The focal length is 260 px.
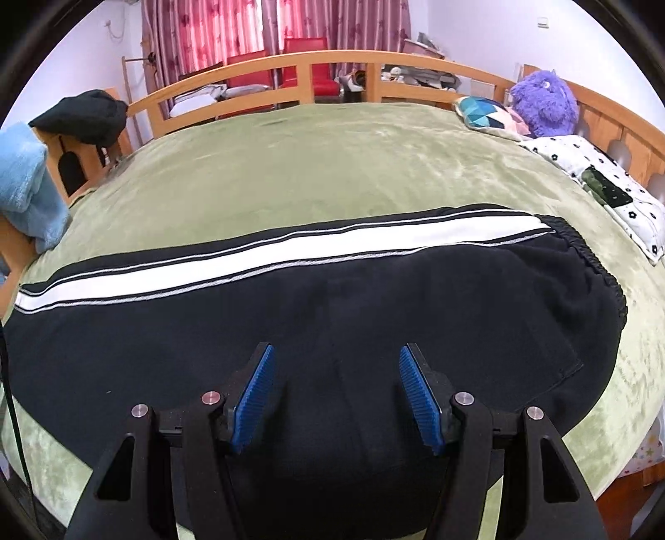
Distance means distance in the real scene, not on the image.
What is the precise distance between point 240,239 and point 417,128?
0.64m

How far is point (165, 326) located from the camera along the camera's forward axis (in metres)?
0.18

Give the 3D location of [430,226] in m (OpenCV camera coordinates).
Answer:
(0.092, -0.056, 0.237)

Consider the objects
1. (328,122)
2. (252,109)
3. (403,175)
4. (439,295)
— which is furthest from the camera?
(252,109)

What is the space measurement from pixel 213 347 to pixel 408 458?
149 mm

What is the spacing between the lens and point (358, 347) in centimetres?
15.9

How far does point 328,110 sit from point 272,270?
31.77 inches

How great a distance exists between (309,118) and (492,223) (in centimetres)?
72.1

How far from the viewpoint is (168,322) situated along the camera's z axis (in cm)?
18.4

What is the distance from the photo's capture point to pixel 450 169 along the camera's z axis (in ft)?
1.42

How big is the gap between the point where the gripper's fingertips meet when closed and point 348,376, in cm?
2.5

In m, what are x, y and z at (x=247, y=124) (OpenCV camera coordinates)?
(-0.308, -0.546, 0.720)

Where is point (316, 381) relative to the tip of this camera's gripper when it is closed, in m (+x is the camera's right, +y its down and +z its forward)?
(-0.013, 0.022, 0.016)

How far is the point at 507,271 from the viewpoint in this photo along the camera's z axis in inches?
7.02

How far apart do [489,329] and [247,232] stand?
0.930 feet

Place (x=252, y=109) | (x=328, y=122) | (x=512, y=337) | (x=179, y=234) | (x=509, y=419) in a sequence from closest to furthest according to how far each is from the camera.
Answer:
(x=509, y=419), (x=512, y=337), (x=179, y=234), (x=328, y=122), (x=252, y=109)

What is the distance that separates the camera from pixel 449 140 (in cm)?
56.8

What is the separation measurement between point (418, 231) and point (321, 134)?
49.2 centimetres

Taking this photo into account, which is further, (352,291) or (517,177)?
(517,177)

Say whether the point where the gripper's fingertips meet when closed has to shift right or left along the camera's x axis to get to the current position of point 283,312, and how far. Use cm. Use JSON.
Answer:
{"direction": "left", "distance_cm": 4.1}

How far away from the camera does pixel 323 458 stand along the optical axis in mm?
108

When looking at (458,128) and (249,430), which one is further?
(458,128)

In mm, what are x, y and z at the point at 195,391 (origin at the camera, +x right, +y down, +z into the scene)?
(-96, 73, 144)

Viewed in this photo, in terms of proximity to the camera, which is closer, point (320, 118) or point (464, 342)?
point (464, 342)

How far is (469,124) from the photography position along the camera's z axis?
0.71 meters

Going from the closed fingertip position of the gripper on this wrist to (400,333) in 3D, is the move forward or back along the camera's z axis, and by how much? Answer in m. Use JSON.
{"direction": "forward", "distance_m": 0.033}

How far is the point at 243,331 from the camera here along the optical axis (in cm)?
18.0
